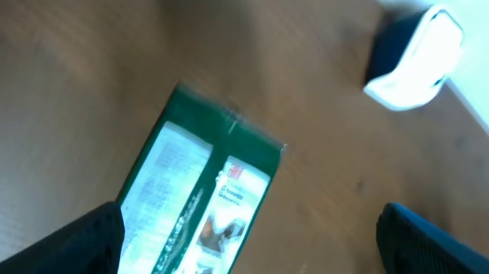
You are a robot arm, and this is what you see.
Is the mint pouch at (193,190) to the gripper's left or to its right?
left
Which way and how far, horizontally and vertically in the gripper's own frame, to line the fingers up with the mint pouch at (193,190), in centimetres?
left 4.9, then down 11.8
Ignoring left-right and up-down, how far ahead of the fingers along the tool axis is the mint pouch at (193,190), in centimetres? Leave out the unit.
15.1
